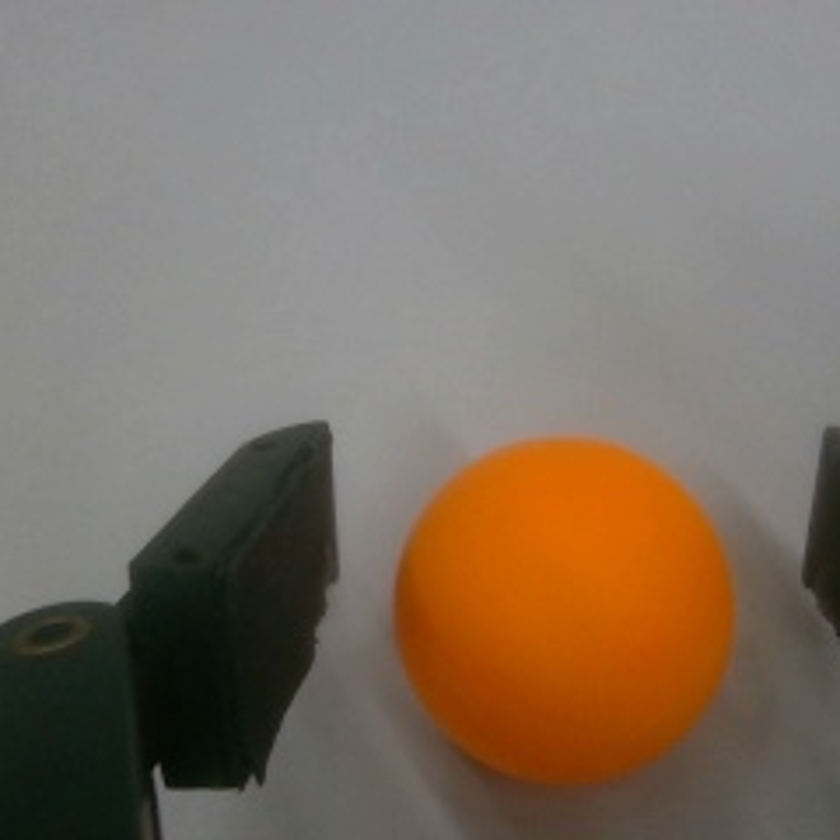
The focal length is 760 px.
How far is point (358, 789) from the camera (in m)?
0.105
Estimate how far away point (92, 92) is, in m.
0.172
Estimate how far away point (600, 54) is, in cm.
17.0
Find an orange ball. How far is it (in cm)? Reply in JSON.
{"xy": [526, 680], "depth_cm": 8.2}
